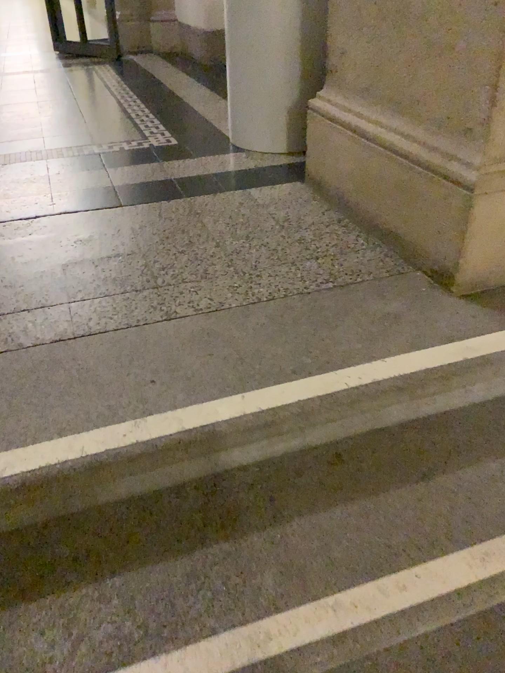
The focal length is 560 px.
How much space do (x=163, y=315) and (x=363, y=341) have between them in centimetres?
43

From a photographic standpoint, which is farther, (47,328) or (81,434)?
(47,328)

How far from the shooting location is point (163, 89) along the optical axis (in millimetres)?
3613

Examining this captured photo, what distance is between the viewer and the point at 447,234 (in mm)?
1207

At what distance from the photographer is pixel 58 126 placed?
2.76m

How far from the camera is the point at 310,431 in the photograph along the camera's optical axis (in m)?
1.05

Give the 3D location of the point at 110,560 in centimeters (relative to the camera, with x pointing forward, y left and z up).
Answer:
(89, 23, -37)

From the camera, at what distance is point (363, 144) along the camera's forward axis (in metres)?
1.48

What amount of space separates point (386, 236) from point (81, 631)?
1.12 metres

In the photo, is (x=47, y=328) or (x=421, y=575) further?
(x=47, y=328)

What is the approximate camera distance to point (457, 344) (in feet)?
3.56

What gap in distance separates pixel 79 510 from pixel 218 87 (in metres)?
3.35

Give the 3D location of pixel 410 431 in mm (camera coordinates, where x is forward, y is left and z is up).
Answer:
(1118, -318, -204)

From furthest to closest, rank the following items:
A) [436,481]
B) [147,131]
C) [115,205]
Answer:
[147,131] > [115,205] > [436,481]

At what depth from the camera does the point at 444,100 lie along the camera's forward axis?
1.19 m

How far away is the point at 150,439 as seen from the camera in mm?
892

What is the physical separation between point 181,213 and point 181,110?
1.53 meters

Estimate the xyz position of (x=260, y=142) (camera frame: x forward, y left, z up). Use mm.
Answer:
(2156, -35, 723)

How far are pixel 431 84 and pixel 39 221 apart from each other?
1.17m

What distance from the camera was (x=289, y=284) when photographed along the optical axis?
1.33 m

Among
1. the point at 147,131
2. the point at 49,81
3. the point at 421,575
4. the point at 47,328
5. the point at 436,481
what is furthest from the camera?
the point at 49,81

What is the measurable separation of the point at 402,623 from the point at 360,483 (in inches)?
9.9
